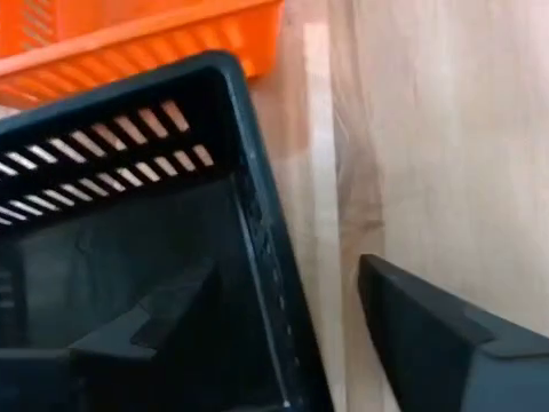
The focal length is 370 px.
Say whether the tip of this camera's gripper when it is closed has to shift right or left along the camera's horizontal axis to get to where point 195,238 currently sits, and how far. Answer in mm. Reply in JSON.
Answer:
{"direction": "left", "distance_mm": 36}

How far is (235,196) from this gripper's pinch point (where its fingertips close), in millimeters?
45

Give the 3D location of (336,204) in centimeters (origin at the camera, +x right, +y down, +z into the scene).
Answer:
(2.3, -0.1, 14.1)

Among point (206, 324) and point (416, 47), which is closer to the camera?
point (206, 324)

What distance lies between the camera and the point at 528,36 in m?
0.146

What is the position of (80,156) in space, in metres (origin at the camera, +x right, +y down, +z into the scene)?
(-0.059, -0.015, 0.111)

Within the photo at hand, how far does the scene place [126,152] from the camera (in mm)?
116

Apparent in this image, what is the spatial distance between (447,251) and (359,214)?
3.4 centimetres

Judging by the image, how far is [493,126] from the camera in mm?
141

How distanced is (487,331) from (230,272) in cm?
9.0

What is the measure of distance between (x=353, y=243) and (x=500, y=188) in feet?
0.187

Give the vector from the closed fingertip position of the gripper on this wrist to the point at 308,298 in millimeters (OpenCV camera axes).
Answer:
(6, 14, 26)

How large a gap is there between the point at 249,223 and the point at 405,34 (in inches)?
3.86

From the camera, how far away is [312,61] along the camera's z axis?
152 mm

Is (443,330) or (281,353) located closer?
(443,330)

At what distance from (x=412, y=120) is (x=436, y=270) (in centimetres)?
5.7

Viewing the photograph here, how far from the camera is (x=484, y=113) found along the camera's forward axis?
14.3 centimetres

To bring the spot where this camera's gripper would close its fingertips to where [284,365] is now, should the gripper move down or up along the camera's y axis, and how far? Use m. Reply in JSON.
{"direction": "down", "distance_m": 0.036}

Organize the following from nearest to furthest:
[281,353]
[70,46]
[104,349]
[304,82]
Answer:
[104,349] < [70,46] < [281,353] < [304,82]

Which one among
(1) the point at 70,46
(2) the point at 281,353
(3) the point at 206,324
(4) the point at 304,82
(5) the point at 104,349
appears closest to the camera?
(5) the point at 104,349

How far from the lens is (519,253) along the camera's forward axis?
0.133 m

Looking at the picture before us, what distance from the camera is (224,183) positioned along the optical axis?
0.142m

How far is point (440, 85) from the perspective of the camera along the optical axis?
0.145 metres

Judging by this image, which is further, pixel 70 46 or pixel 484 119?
pixel 484 119

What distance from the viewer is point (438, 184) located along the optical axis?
13.9cm

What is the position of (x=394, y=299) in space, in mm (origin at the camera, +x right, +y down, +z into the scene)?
(27, 21, 83)

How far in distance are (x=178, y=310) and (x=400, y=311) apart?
47 mm
